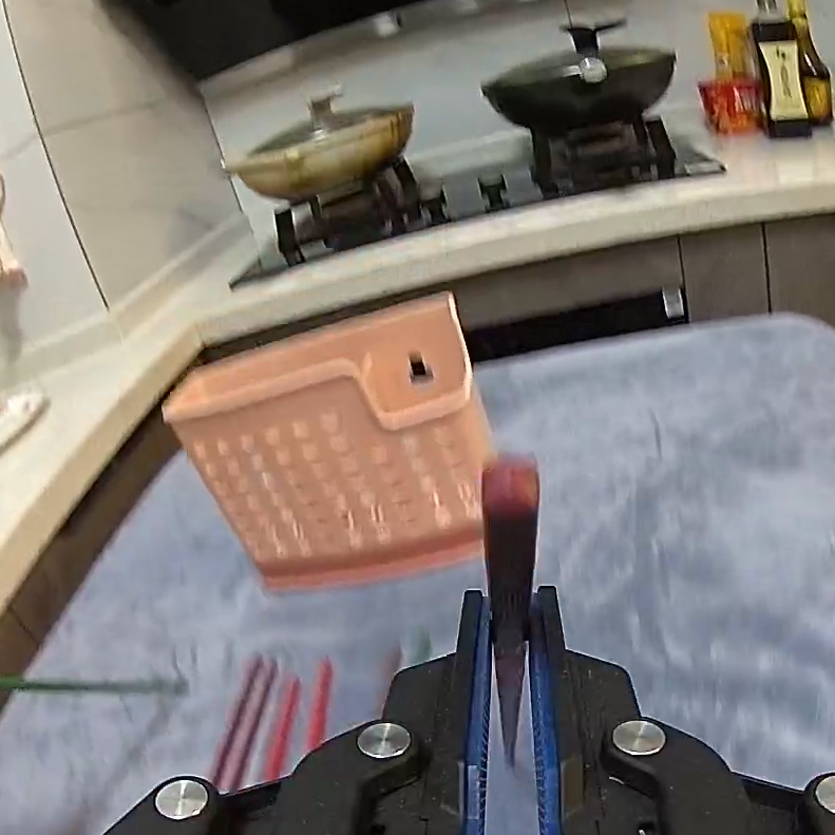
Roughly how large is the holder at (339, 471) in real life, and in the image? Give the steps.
Actual size ~ 16.1 cm
Edges: (301, 334), (374, 580)
Apparent size = sqrt((374 - 301)**2 + (580 - 334)**2) = 257 px
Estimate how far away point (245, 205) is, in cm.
129.2
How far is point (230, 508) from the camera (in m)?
0.39
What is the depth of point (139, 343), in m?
0.81
